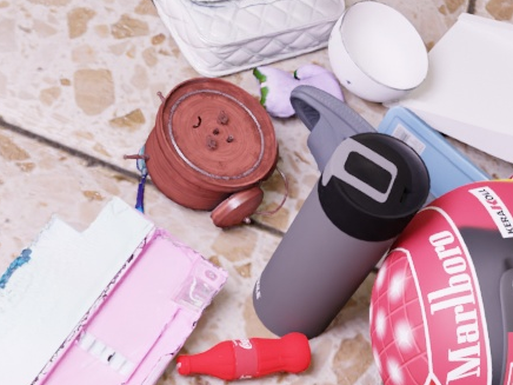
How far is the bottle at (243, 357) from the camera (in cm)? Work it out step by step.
Edge pixels: (176, 368), (311, 352)
True size across the view ≈ 12.2 cm
Apparent size = √((311 − 176)² + (368 − 352)²) = 136 px
Focal length ≈ 1080 px
Distance from the camera = focal length × true size ÷ apparent size = 1080 × 12.2 ÷ 136 = 96.9 cm
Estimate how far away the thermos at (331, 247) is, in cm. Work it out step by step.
Edge pixels: (397, 139), (282, 336)
True size across the view ≈ 19.8 cm
Apparent size = √((397 − 282)² + (336 − 139)²) = 228 px
Distance from the camera = focal length × true size ÷ apparent size = 1080 × 19.8 ÷ 228 = 93.8 cm
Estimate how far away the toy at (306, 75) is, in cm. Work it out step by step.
Edge pixels: (259, 92), (342, 92)
True size across the view ≈ 8.9 cm
Apparent size = 342 − 259 = 83 px
Distance from the camera = focal length × true size ÷ apparent size = 1080 × 8.9 ÷ 83 = 115.8 cm
